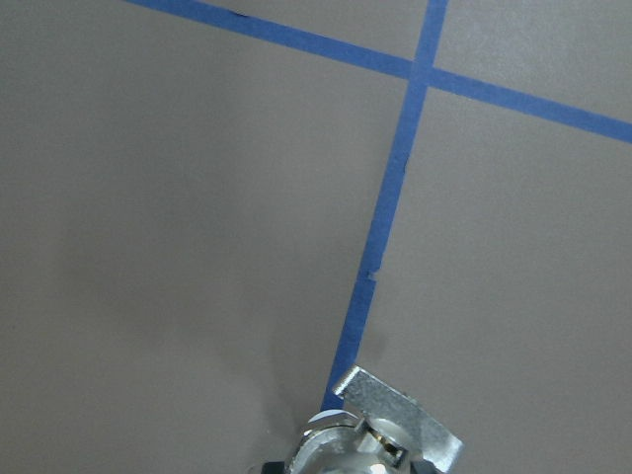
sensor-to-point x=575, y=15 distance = 9.2 in
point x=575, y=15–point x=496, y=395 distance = 7.7 in
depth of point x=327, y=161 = 8.8 in
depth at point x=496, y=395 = 8.6 in
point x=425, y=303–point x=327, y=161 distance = 3.3 in
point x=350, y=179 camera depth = 8.8 in
